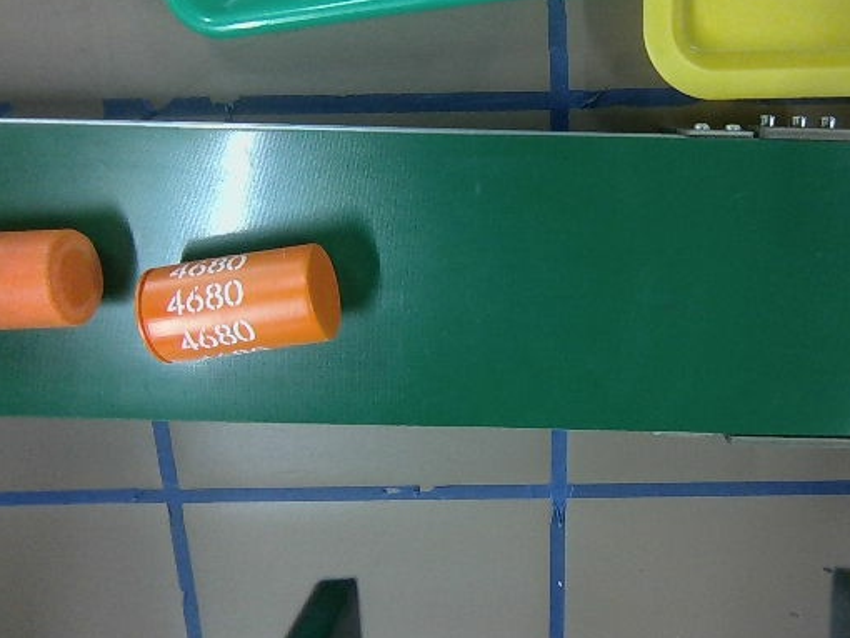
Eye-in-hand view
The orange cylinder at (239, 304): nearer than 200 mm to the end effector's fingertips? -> Nope
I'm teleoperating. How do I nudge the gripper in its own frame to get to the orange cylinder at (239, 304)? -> Left by 147 mm, up by 39 mm and forward by 198 mm
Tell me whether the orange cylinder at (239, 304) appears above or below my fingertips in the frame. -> Above
